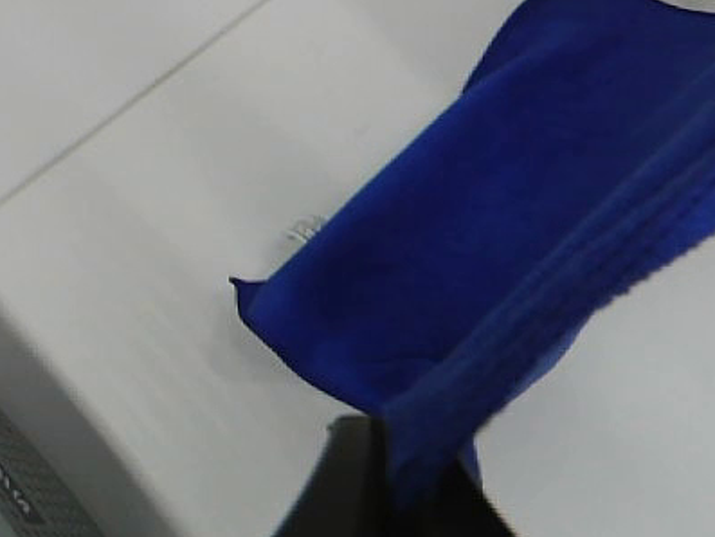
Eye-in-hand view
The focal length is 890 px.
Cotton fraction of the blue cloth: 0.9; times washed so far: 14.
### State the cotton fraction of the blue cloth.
0.9

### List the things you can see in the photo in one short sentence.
A dark blue cloth with a small pale tag, dark gripper fingers holding it, a white surface, and part of a grey object at the lower left.

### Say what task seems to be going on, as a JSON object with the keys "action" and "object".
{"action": "lifting or folding", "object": "blue cloth"}

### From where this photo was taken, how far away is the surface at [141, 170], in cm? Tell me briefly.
The depth is 59.6cm.

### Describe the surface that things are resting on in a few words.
A plain white surface with a thin seam

